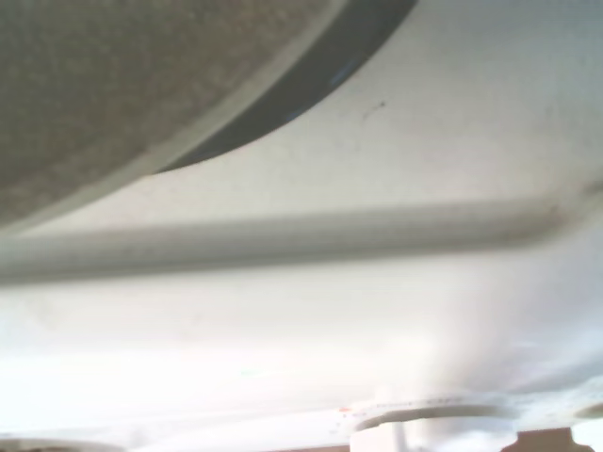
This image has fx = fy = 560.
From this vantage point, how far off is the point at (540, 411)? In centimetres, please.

~17 centimetres

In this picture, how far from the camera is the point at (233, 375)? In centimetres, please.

~12 centimetres

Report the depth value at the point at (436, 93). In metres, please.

~0.13 metres

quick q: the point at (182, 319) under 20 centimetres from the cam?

yes

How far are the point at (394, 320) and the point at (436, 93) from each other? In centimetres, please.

~5 centimetres

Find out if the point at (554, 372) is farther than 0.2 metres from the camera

no

